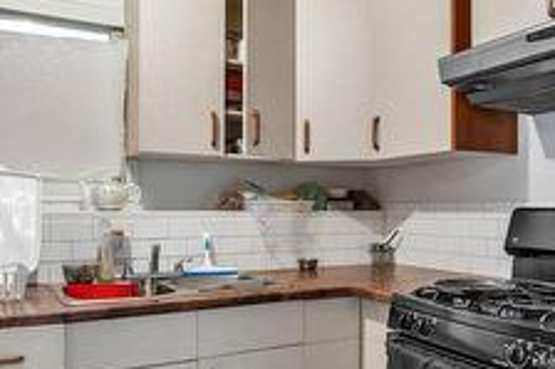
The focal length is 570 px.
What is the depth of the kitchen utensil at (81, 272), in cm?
221.1
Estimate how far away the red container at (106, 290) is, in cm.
207.0
